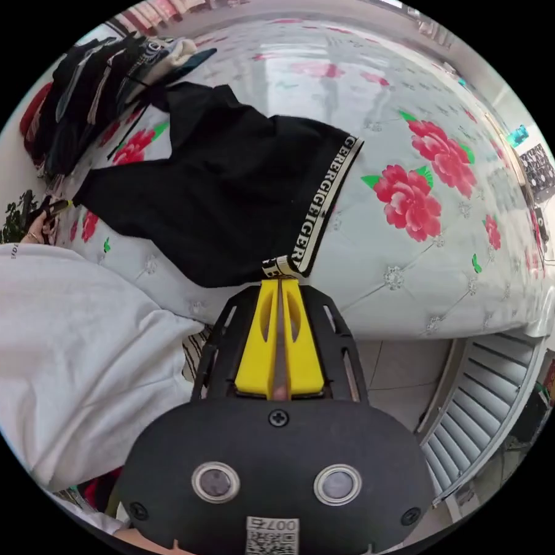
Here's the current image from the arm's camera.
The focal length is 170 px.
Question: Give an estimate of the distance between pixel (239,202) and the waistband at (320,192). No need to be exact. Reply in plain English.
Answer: roughly 125 millimetres

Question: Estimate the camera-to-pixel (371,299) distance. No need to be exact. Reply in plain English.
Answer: That's 228 millimetres.

